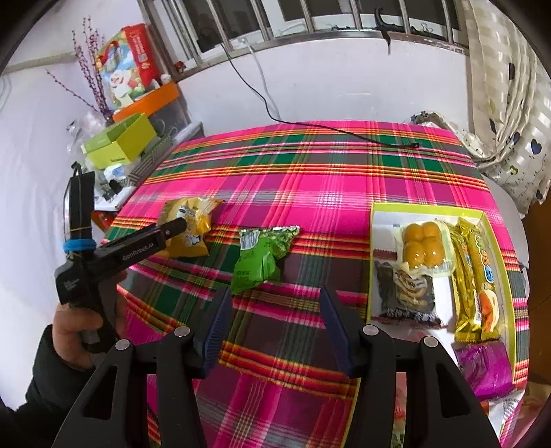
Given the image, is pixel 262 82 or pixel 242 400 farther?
pixel 262 82

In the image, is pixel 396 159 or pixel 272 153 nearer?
pixel 396 159

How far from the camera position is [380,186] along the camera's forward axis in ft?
0.862

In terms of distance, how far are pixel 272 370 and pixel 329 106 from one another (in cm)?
68.8

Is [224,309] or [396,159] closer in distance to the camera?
[224,309]

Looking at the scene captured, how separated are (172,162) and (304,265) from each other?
1.594 ft

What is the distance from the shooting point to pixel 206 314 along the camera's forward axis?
87 mm

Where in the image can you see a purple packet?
(485, 369)

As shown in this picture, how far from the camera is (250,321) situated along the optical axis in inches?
7.72

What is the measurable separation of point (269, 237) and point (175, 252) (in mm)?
137

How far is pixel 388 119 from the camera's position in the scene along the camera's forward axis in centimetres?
52.2

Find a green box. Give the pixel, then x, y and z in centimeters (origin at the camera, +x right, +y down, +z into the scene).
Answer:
(120, 142), at (-44.0, -26.1, 44.1)

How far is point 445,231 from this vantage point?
0.554 feet

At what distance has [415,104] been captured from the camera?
1.450 feet

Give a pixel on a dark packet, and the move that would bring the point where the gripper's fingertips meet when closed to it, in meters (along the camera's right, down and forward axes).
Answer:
(406,293), offset (0.107, 0.012, 0.015)

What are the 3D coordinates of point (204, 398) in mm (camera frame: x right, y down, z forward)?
(-69, 160, 153)

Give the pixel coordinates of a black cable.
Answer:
(345, 132)

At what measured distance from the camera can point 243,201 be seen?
313mm

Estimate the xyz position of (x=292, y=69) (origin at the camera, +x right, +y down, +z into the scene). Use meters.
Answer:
(0.053, -0.506, 0.504)

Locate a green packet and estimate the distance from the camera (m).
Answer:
(262, 261), 0.196 m

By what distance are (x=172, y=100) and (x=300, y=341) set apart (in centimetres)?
86.6

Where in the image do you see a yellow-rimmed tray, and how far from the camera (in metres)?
(426,209), 0.185 metres

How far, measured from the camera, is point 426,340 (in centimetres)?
6.1
